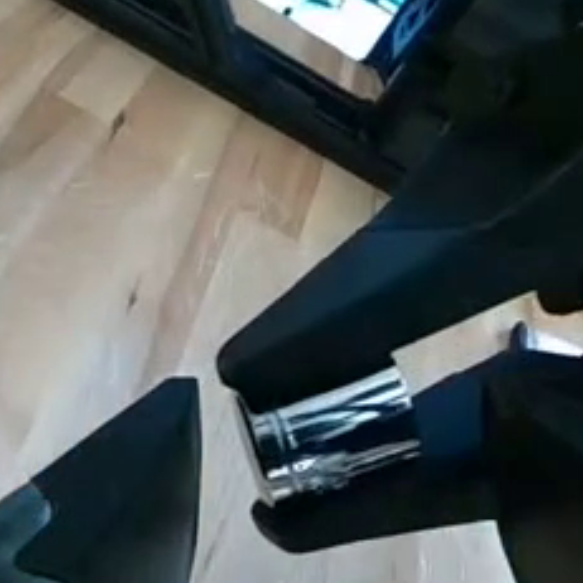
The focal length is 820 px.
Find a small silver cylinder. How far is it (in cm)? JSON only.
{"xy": [336, 435], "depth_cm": 10.2}
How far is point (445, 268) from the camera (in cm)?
10.4
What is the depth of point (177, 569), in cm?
9.0
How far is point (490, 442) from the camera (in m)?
0.101
